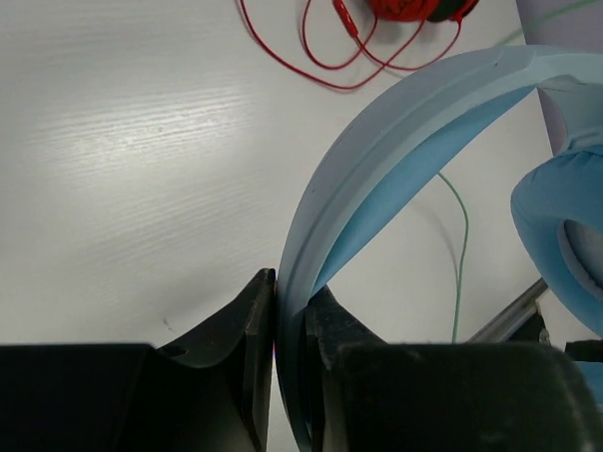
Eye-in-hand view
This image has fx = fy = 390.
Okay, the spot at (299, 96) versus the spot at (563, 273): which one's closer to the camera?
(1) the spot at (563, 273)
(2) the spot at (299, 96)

(1) the spot at (563, 273)

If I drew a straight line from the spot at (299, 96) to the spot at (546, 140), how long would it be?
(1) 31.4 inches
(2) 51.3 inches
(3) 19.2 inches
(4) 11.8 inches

(3) 19.2 inches

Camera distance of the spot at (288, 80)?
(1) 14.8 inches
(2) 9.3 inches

(1) 14.8 inches

